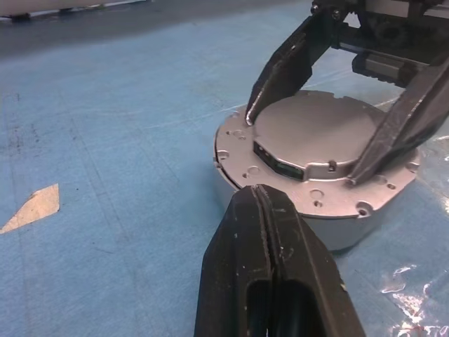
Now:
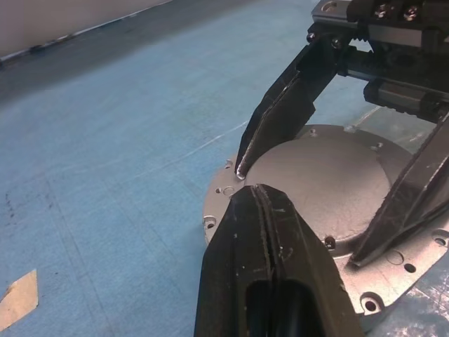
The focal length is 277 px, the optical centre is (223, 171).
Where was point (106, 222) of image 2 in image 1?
[126, 157]
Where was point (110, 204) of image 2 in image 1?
[130, 144]
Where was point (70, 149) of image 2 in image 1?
[95, 97]
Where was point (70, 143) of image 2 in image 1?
[95, 92]
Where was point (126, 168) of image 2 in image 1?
[147, 118]
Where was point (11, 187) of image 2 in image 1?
[36, 119]
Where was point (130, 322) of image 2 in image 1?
[142, 232]
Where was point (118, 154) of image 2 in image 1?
[140, 106]
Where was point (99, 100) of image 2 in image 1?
[126, 62]
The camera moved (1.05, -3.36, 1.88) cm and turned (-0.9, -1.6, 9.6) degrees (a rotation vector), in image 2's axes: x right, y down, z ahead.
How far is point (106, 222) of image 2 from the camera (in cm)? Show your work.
In image 1: (126, 157)
Lens distortion: small
With the camera's turn undone = (126, 157) rotated by (0.9, 1.6, -9.6) degrees = (133, 168)
Disparity in y = 168 - 222 = -54 px
Pixels from centre = 168 - 171 = -3 px
Depth = (focal length * move down - pixels from centre * move ahead) / disparity = (277 * (-3.36) - (-3) * 1.88) / (-54) = (-930.72 - (-5.64)) / (-54) = -925.08 / (-54) = 17.1 cm
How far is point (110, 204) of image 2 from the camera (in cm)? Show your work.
In image 1: (130, 144)
Lens distortion: small
With the camera's turn undone = (130, 144) rotated by (0.9, 1.6, -9.6) degrees = (135, 155)
Disparity in y = 155 - 204 = -49 px
Pixels from centre = 155 - 171 = -16 px
Depth = (focal length * move down - pixels from centre * move ahead) / disparity = (277 * (-3.36) - (-16) * 1.88) / (-49) = (-930.72 - (-30.08)) / (-49) = -900.64 / (-49) = 18.4 cm
